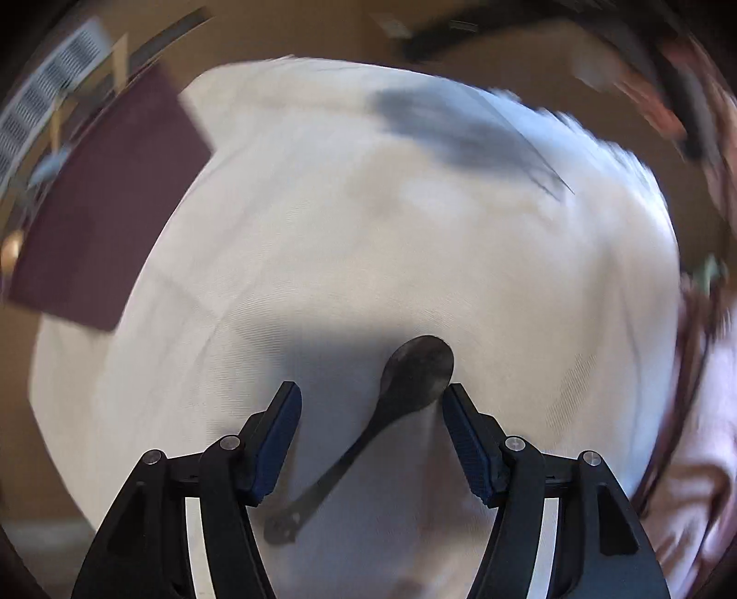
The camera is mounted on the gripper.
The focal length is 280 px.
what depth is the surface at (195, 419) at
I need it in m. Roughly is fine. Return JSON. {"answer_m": 0.13}
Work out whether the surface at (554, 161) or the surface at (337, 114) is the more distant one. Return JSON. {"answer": "surface at (337, 114)"}
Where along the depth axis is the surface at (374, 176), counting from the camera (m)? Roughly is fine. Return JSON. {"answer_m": 0.15}
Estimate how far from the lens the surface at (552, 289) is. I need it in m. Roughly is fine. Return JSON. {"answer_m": 0.13}
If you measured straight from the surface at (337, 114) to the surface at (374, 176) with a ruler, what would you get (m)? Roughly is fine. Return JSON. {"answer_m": 0.07}
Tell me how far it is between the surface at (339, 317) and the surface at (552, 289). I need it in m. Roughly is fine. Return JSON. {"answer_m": 0.11}
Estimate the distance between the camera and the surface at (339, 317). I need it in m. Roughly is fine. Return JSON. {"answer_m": 0.13}
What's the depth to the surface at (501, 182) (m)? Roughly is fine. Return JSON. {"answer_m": 0.14}
